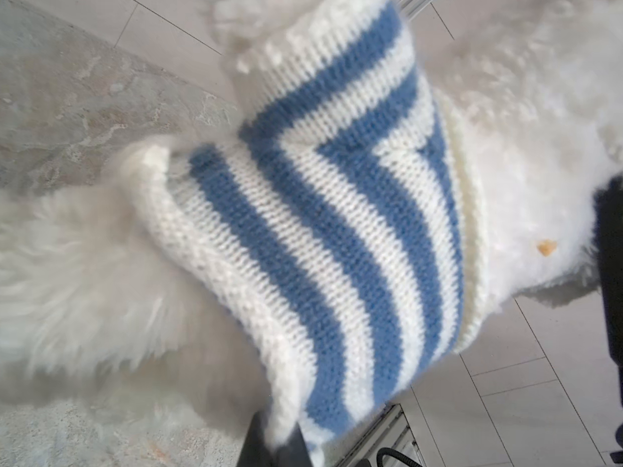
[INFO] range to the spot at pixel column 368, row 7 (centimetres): 7
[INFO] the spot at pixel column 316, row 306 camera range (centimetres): 7
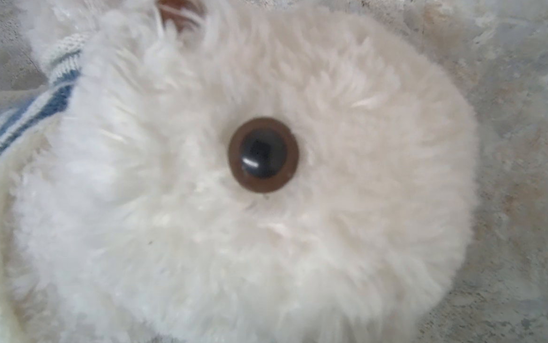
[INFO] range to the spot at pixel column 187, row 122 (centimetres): 8
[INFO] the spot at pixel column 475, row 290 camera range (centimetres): 13
